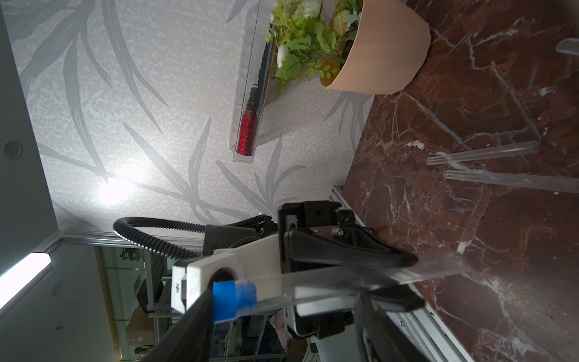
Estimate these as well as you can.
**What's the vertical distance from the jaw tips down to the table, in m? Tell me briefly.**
The tips are 0.344 m up.

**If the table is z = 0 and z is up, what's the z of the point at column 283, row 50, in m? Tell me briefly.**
Its height is 0.297 m.

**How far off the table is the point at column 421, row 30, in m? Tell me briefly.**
It's 0.032 m up.

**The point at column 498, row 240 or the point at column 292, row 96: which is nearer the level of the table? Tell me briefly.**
The point at column 498, row 240 is lower.

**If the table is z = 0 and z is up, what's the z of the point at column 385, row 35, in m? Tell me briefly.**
It's 0.123 m up.

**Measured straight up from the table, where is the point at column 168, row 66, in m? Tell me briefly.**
It's 0.580 m up.

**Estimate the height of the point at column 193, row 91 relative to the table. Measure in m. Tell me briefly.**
Its height is 0.515 m.

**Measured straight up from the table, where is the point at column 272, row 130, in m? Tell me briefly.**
It's 0.270 m up.

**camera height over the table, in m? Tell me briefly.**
The camera is at 0.373 m.

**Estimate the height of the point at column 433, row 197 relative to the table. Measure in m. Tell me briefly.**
Its height is 0.000 m.

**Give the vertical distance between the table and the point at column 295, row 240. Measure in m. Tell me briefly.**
It's 0.323 m up.

